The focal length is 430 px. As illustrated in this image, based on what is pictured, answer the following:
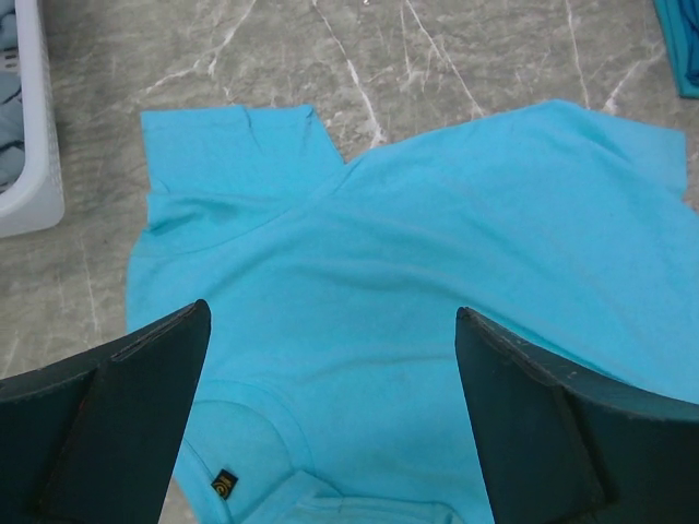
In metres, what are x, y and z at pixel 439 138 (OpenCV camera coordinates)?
(0.092, -0.127, 0.429)

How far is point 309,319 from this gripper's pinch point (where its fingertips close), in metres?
0.218

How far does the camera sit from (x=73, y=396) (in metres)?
0.077

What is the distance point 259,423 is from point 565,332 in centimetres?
27.7

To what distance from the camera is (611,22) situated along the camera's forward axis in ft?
1.640

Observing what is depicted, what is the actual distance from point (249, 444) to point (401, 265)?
0.195m

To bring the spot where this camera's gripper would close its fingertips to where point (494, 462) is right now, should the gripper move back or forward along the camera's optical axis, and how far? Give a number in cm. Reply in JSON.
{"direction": "back", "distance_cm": 4.0}

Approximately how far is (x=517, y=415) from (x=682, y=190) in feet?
1.564

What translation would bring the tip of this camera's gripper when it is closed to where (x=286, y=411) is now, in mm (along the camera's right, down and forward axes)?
(-43, 99, 192)

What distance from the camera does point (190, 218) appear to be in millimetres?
379

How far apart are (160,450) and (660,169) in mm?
526

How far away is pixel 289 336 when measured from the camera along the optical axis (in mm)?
358

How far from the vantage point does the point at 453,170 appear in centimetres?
41.9

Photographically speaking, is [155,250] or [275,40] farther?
[275,40]

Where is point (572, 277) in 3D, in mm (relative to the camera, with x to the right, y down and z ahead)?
(210, 12, 398)

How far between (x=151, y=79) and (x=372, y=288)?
0.301 m

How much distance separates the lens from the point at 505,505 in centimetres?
10.2

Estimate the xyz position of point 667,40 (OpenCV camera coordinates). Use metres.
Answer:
(0.374, -0.262, 0.496)

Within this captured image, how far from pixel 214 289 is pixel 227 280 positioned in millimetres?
14

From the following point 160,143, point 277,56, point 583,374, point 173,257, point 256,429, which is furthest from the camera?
point 277,56

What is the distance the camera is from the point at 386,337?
36.5 centimetres

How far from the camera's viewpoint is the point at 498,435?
0.107m

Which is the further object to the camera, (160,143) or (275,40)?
(275,40)

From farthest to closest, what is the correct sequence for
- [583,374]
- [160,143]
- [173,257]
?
[160,143]
[173,257]
[583,374]

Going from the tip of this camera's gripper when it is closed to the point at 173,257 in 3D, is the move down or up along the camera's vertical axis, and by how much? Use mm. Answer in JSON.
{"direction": "up", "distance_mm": 24}

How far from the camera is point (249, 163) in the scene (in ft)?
1.319

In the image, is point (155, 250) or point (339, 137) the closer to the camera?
point (155, 250)
